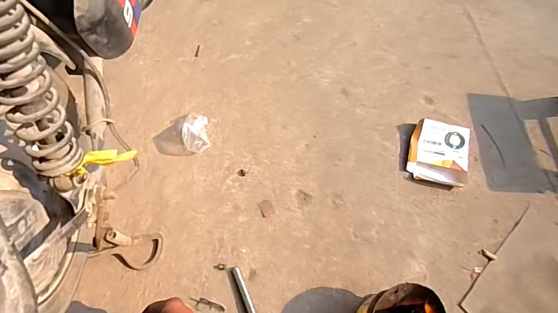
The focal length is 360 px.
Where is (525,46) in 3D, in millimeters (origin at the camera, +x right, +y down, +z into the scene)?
(640, -286, 915)

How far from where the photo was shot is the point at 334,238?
0.708 meters

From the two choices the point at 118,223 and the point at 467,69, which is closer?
the point at 118,223

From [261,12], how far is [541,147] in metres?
0.748

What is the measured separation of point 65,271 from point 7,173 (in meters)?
0.216

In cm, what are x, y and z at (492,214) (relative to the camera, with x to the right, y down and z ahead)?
(45.9, 12.5, 75.9)

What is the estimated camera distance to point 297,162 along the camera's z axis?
77.1cm

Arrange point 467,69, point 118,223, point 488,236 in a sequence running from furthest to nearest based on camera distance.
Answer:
point 467,69 → point 488,236 → point 118,223

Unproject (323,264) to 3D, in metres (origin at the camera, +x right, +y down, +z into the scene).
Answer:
(0.086, 0.207, 0.686)

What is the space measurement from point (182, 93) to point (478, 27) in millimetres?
800

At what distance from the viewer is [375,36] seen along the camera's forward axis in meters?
0.928

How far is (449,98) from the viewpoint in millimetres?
872

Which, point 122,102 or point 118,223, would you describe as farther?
point 122,102

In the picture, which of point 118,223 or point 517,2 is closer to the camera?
point 118,223

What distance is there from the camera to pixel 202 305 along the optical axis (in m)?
0.624

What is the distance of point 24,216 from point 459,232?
0.748m

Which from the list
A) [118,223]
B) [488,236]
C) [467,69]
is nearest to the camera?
[118,223]

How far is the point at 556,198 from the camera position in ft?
2.567

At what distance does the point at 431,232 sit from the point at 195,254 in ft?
1.562

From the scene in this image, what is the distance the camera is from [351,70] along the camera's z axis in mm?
875

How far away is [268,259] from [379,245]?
224 mm

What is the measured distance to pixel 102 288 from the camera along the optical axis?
623mm

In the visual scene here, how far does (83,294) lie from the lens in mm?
615
